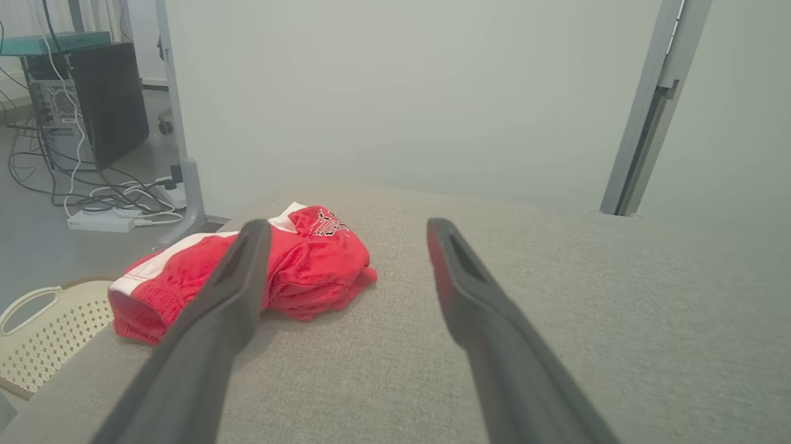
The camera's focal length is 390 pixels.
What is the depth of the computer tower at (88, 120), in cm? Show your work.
Actual span ≈ 45.1 cm
Edges: (77, 49), (96, 168)
Span in the image = √((96 − 77)² + (168 − 49)²) = 121 px
Depth = focal length × actual span ÷ span in the image = 390 × 45.1 ÷ 121 = 145.4 cm
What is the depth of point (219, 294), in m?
0.079
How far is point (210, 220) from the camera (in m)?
1.086
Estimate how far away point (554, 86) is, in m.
0.712
